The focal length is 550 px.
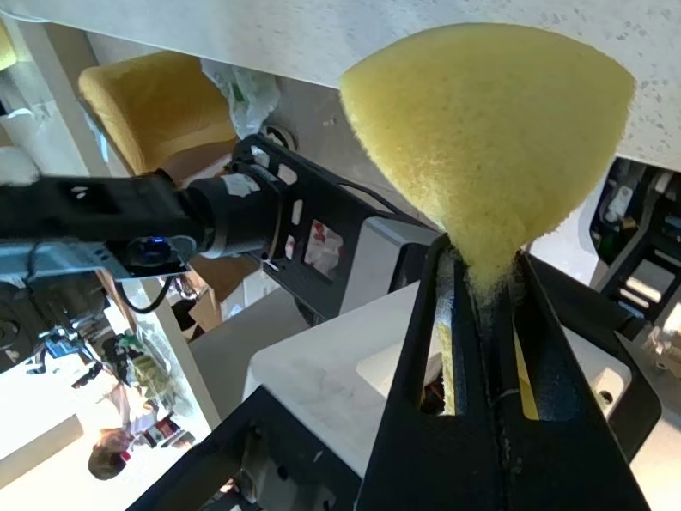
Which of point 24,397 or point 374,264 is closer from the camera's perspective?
point 374,264

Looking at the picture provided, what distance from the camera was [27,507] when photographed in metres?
3.497

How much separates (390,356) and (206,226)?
0.294 m

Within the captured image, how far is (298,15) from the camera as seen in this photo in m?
0.466

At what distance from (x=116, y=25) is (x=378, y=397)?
643mm

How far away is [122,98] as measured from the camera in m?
2.112

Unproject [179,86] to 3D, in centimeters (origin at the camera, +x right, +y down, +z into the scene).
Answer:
(-58.8, -63.0, 219.4)

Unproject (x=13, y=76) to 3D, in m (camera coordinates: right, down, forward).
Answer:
(-0.662, -0.365, 1.251)

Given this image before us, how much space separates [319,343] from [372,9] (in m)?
0.239

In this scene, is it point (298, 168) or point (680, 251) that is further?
point (680, 251)

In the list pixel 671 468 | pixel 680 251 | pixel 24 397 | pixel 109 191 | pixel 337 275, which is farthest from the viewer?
pixel 24 397

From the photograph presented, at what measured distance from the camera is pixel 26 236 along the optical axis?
0.433 metres

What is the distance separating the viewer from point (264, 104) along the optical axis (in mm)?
2149

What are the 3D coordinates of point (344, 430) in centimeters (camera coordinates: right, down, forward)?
(0.3, 9.4, 29.7)

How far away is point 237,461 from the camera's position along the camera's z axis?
0.316 meters

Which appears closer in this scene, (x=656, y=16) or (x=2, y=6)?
(x=656, y=16)

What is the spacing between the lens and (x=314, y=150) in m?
2.113

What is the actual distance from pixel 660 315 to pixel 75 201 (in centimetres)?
80.7

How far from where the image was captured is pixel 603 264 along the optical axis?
106.3 cm

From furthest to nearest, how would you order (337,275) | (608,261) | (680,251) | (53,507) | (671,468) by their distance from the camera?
(53,507), (608,261), (680,251), (337,275), (671,468)

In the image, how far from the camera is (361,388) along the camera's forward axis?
1.075ft

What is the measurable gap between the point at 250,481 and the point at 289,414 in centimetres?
5.0

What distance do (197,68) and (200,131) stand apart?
238 mm
